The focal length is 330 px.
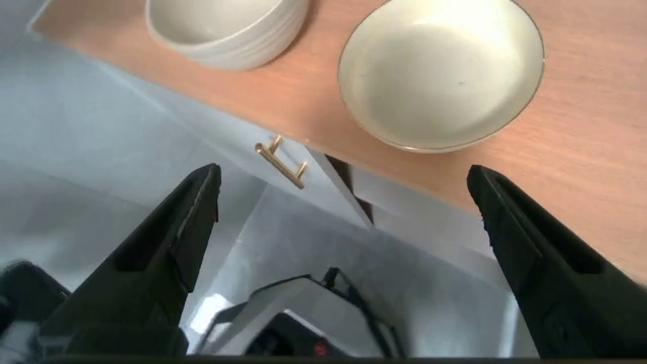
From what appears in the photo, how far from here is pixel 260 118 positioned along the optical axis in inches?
11.21

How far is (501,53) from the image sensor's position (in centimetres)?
24.8

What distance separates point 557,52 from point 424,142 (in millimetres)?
120

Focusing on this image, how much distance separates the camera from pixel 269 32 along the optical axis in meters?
0.26

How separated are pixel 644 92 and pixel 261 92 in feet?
0.91

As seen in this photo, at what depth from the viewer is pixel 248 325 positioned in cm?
80.1

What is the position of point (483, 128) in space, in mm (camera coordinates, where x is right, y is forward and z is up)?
(112, 226, 35)

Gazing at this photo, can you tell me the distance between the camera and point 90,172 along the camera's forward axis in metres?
0.55

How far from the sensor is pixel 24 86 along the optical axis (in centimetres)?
43.5

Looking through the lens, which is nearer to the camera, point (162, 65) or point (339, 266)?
point (162, 65)

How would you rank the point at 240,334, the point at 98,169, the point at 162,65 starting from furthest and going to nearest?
the point at 240,334 → the point at 98,169 → the point at 162,65

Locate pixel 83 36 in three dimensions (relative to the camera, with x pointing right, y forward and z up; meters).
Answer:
(-0.289, 0.403, 0.173)

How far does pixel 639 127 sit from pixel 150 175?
27.17 inches

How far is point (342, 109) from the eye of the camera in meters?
0.27

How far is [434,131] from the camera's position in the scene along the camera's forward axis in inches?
9.42

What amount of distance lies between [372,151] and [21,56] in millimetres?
475

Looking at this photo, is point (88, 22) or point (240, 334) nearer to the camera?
point (88, 22)

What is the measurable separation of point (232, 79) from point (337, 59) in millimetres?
100

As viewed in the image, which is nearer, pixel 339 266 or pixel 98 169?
pixel 98 169

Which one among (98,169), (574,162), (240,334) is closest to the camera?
(574,162)

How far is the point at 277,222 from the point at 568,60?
0.91 meters

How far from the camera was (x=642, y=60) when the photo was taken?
223 millimetres

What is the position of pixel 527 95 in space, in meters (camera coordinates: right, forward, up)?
(0.135, 0.215, 0.055)
